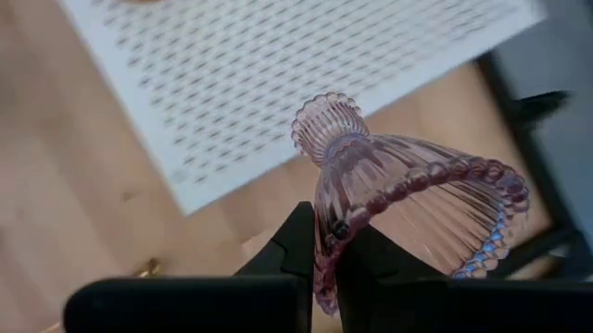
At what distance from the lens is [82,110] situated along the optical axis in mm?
351

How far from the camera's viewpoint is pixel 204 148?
0.22 meters

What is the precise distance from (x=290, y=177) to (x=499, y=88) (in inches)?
11.82

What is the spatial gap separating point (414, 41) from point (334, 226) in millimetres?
202

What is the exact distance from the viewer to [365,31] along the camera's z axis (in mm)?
227

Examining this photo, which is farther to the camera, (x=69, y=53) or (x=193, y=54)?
(x=69, y=53)

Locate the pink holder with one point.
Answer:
(407, 193)

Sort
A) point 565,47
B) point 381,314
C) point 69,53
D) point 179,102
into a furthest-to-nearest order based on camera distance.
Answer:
point 565,47, point 69,53, point 179,102, point 381,314

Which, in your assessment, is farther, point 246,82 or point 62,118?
point 62,118

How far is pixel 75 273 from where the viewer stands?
0.35 metres

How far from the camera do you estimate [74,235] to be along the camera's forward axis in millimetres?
354

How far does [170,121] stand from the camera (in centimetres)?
21.5

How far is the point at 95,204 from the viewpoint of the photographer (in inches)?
13.99

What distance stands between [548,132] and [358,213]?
17.60 inches

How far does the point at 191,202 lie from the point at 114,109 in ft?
0.71

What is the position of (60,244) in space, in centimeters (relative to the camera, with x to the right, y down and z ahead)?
(-27.8, 9.5, 35.3)

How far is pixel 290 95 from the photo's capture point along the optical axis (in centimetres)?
22.3

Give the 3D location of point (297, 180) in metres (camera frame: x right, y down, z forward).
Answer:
(0.004, 0.020, 0.378)
